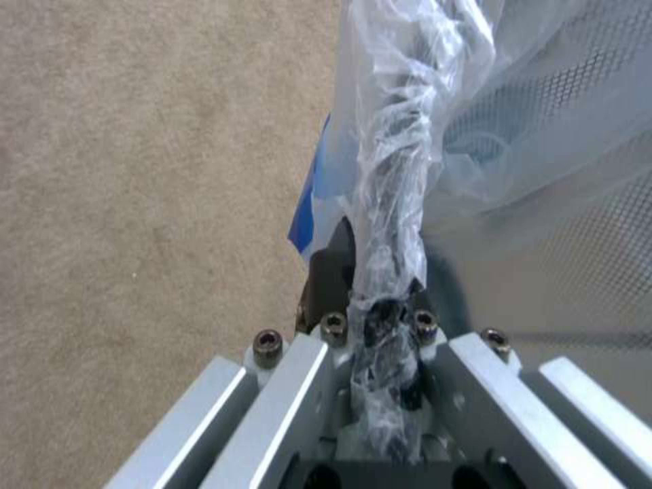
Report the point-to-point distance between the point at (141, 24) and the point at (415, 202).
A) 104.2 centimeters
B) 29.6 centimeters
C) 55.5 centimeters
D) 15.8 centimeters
C
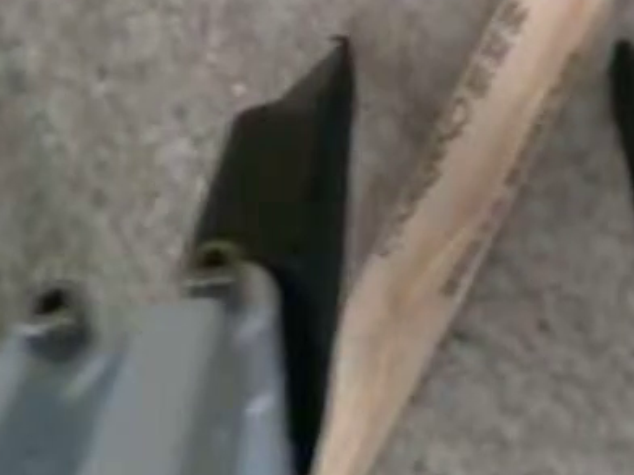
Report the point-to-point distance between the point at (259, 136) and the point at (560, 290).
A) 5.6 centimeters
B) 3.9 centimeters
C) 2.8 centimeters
A
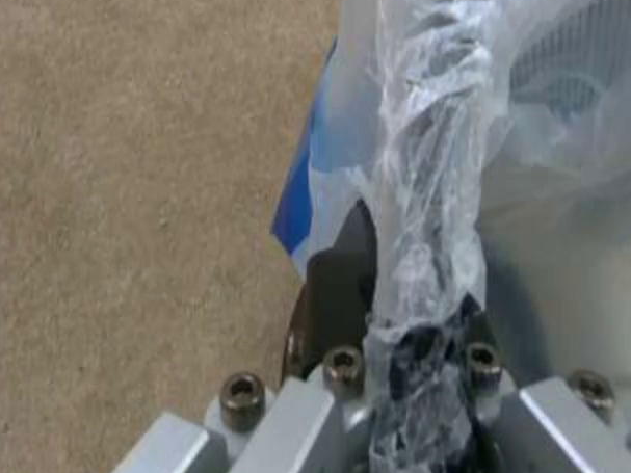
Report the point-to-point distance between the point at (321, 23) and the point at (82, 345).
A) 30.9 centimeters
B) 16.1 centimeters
A
